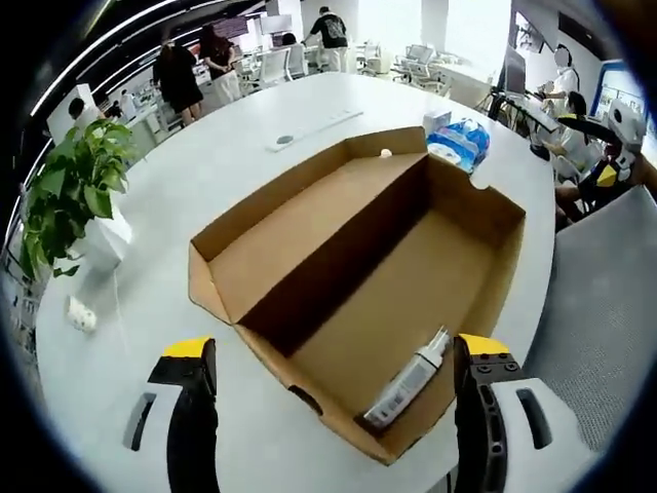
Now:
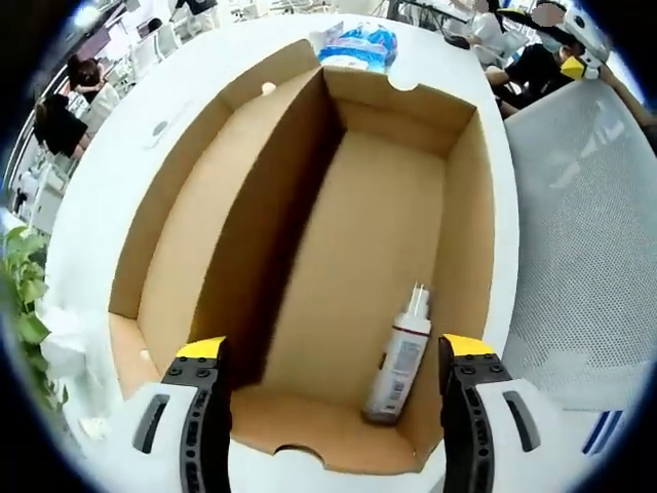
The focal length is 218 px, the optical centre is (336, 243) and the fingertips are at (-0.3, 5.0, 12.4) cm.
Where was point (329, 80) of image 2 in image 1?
[429, 165]
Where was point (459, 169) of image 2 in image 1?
[500, 259]
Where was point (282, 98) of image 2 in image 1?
[397, 167]
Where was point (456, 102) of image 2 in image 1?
[511, 205]
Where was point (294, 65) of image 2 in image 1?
[409, 144]
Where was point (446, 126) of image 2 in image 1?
[500, 223]
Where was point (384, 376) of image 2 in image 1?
[391, 388]
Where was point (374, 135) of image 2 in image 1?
[448, 216]
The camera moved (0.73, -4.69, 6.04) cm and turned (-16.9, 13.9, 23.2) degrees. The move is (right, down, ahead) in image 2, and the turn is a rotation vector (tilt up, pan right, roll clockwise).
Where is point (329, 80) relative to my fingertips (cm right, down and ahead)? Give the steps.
Match in image 1: (429, 165)
Lens distortion: too large to triangulate
Depth ~ 16.5 cm
Right of the camera ~ -0.7 cm
Down from the camera ~ -15.5 cm
From the fingertips = (right, down, depth) - fingertips = (-0.7, -15.5, 16.5) - (-0.3, 5.0, 12.4) = (-0.4, -20.5, 4.1) cm
Is that point where the fingertips would close? no
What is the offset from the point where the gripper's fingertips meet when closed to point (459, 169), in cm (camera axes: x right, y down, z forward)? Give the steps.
Match in image 1: (500, 259)
Lens distortion: too large to triangulate
Depth ~ 17.4 cm
Right of the camera ~ 11.7 cm
Down from the camera ~ -7.0 cm
From the fingertips = (right, down, depth) - fingertips = (11.7, -7.0, 17.4) - (-0.3, 5.0, 12.4) = (12.0, -12.0, 5.0) cm
Is that point where the fingertips would close? no
